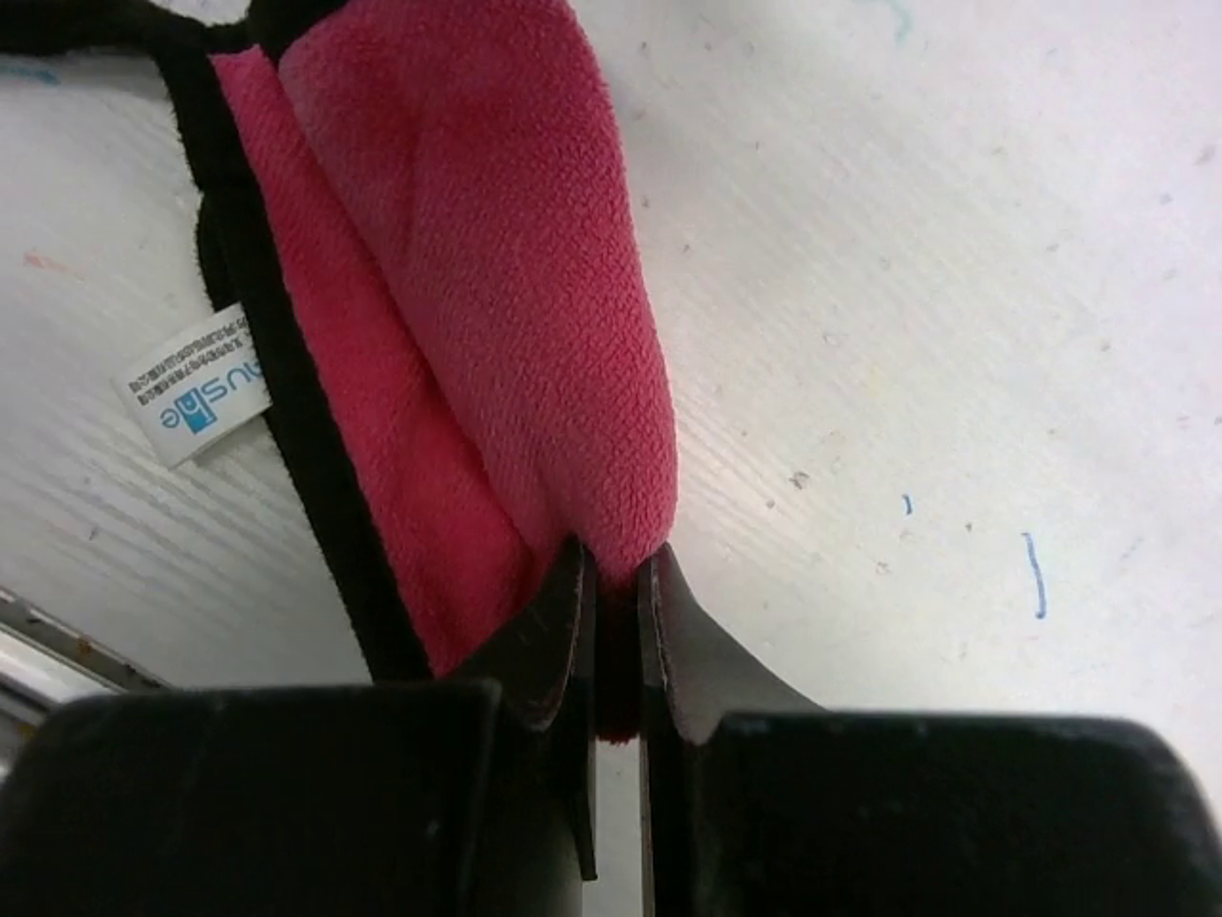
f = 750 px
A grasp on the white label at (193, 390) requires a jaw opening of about 2.6 cm.
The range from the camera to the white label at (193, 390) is 15.0 cm.
